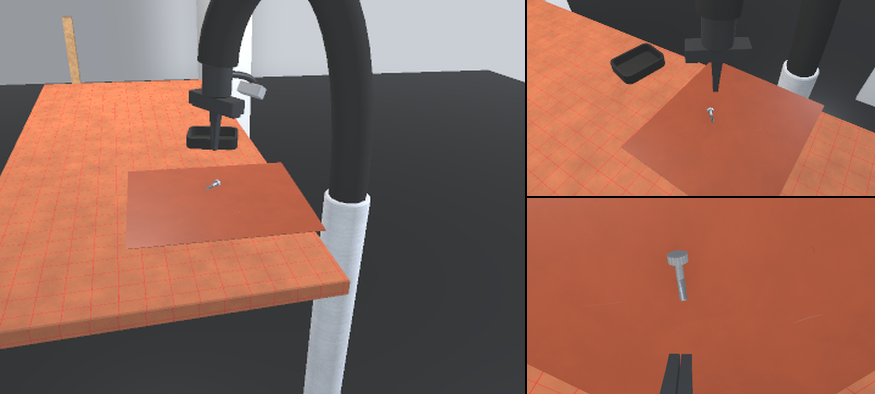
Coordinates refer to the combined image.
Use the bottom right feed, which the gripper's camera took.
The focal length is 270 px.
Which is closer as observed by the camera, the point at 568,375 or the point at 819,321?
the point at 819,321

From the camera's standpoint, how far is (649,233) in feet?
0.61

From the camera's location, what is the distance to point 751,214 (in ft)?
0.58

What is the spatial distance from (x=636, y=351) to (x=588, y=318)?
0.05 m

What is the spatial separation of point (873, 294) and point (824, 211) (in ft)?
0.27

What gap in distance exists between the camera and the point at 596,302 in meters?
0.22

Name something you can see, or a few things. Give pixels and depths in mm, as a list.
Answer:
- bolt (678, 261): 181 mm

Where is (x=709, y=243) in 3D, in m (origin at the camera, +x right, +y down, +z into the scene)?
(0.006, -0.037, 0.188)

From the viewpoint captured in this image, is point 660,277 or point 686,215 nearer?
point 686,215

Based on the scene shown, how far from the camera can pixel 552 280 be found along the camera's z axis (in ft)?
0.68

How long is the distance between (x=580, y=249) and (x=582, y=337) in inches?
3.27

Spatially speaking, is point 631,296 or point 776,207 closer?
point 776,207

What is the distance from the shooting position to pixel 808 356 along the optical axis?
24.1 cm

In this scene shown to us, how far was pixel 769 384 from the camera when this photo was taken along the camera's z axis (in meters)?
0.26

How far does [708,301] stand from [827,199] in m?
0.11

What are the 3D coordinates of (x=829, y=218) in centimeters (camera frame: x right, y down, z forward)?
(8.5, -5.1, 17.7)

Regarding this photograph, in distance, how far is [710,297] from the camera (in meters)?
0.21

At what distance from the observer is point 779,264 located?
0.20 metres
